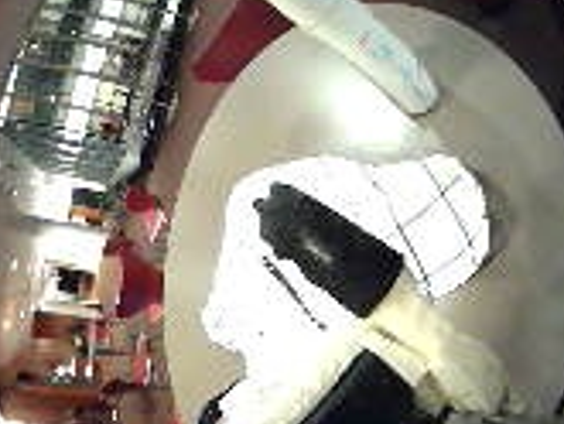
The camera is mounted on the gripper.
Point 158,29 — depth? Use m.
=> 4.064
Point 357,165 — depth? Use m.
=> 0.323
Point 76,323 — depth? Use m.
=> 4.497
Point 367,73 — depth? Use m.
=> 0.257
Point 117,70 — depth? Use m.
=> 4.091
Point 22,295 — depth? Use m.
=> 4.131
